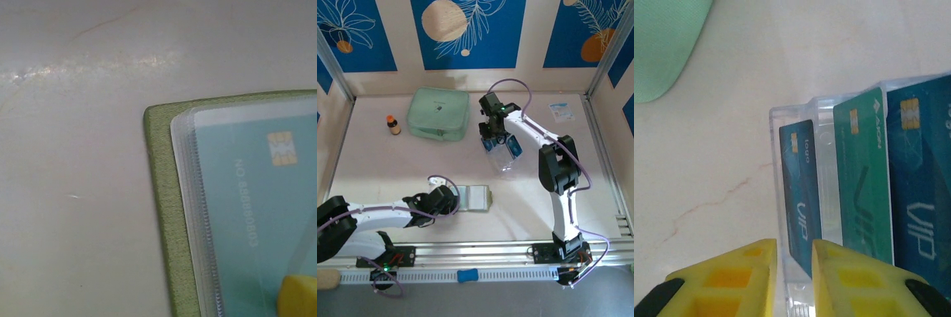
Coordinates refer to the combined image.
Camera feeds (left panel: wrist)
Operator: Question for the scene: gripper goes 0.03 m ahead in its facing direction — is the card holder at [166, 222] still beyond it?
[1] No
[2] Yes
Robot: 1
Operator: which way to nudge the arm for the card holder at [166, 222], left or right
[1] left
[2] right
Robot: 2
